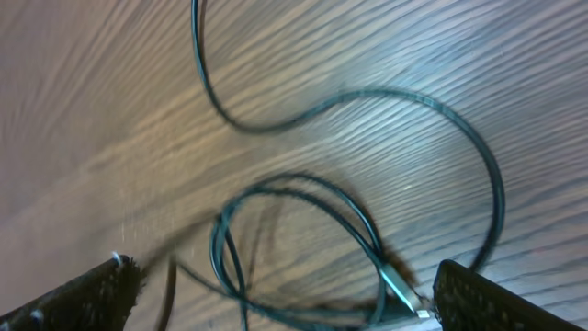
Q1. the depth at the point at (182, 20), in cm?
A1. Roughly 25.0 centimetres.

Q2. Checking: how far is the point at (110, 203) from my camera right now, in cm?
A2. Roughly 31.8 centimetres.

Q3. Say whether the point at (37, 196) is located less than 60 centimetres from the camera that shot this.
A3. Yep.

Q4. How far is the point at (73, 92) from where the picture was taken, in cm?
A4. Roughly 32.6 centimetres.

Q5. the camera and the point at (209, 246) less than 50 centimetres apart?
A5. Yep.

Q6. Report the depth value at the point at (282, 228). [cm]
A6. Roughly 22.9 centimetres.

